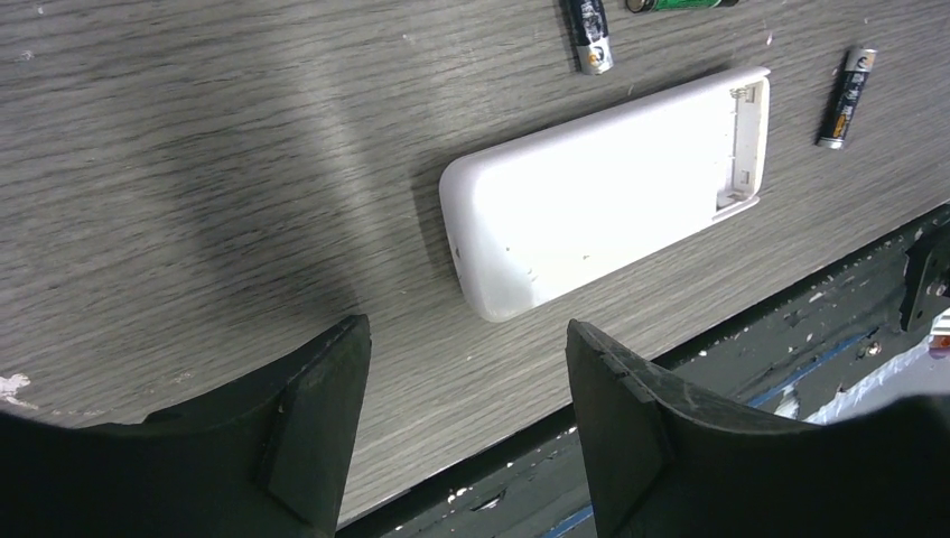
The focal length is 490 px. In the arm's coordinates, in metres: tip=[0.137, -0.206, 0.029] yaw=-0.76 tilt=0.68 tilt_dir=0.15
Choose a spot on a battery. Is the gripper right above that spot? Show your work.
Battery: pixel (859, 62)
Spot straight below the gripper: (440, 306)
Gap right in the picture ~ 0.190 m
Gap up in the picture ~ 0.083 m
Picture right, in the arm's axes = (cos(yaw), sin(yaw)) = (cos(-0.76), sin(-0.76)) = (0.725, -0.689)
Picture up, in the arm's axes = (-sin(yaw), cos(yaw)) = (0.689, 0.725)
Move = gap right * picture right + gap up * picture up = 0.190 * (0.725, -0.689) + 0.083 * (0.689, 0.725) = (0.195, -0.071) m
New position = tip + move = (0.137, -0.206) + (0.195, -0.071) = (0.332, -0.277) m
Length of the move = sqrt(0.195**2 + (-0.071)**2) = 0.208 m
Lined up (within 0.02 m)? 0.208 >= 0.02, so no
